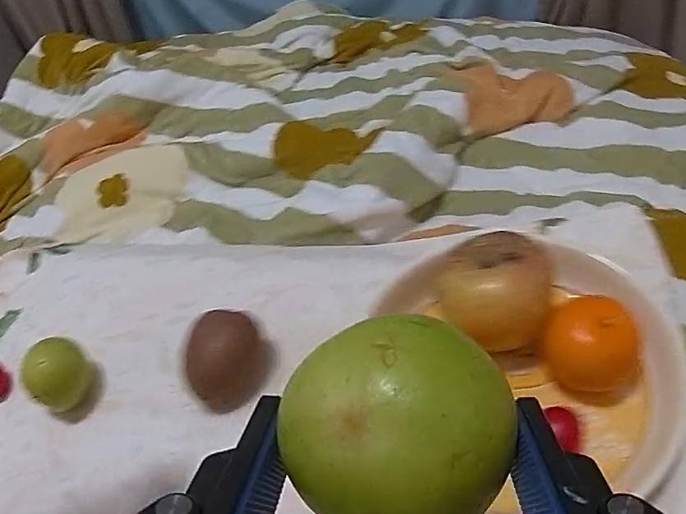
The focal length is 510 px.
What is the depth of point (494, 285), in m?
0.264
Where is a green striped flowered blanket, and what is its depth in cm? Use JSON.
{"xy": [145, 168], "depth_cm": 76.7}
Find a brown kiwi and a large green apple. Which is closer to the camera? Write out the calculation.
Brown kiwi: pixel (227, 354), depth ≈ 28.9 cm
Large green apple: pixel (396, 424), depth ≈ 9.0 cm
Compare the depths: 9.0 < 28.9
Answer: large green apple
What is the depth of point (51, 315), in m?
0.371
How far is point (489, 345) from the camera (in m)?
0.276
